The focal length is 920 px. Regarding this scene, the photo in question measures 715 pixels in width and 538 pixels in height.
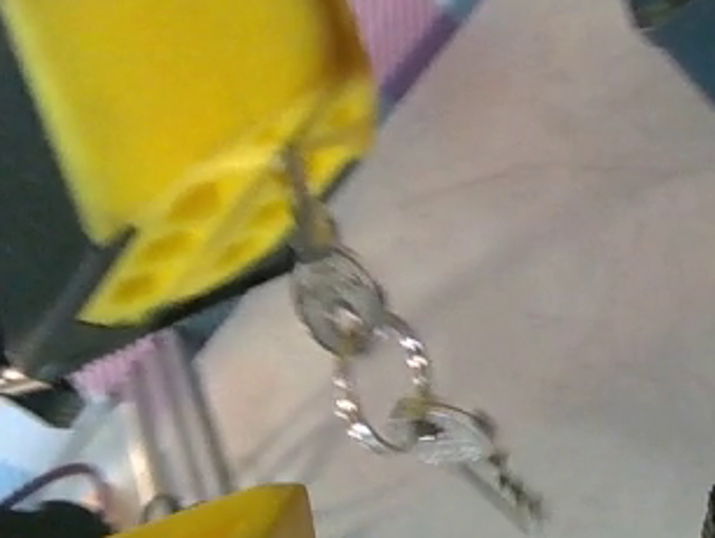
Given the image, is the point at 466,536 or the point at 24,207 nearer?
the point at 24,207

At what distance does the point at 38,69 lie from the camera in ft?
0.384

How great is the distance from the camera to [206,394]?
0.709 metres

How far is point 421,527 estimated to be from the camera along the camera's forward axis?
47.3cm

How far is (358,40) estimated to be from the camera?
0.394 ft

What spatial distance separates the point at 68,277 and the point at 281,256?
4.9 centimetres

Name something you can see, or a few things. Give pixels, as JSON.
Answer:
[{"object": "key", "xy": [428, 417]}]

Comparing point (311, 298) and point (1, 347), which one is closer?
point (311, 298)

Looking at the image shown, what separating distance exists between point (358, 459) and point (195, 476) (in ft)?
0.558

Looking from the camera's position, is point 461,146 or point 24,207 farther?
point 461,146

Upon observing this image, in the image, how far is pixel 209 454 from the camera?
2.179 ft

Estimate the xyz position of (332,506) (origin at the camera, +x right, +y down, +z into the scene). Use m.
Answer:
(-0.012, 0.132, 0.535)

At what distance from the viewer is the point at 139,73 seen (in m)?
0.116

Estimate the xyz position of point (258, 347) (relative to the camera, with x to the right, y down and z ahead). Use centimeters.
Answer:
(-6.9, 5.5, 68.5)

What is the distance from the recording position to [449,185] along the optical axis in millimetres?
600

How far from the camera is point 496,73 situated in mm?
623

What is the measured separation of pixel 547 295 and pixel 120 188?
0.386m
